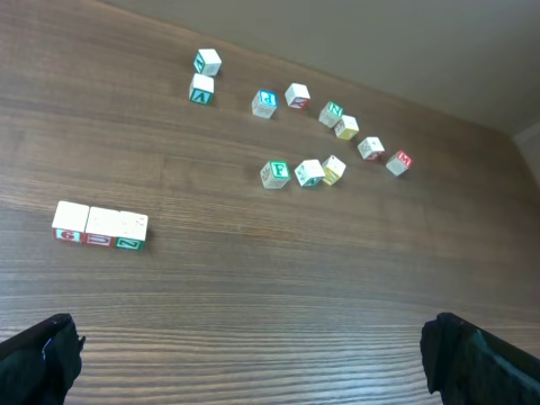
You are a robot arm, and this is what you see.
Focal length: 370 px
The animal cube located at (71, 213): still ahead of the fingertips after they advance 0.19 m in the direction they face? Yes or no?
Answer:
Yes.
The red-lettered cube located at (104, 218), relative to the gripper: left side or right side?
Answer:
Left.
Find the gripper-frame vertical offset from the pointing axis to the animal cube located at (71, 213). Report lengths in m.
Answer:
Down: 0.10 m.
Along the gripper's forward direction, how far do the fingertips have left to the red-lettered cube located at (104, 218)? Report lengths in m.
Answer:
About 0.26 m.
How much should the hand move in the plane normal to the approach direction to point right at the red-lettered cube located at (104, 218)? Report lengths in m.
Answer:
Left: 0.16 m and down: 0.11 m.
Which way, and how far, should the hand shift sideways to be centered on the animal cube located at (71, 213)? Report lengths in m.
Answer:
Left: 0.19 m.
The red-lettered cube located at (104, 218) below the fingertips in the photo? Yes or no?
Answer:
No.
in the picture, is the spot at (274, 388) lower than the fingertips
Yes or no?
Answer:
Yes.
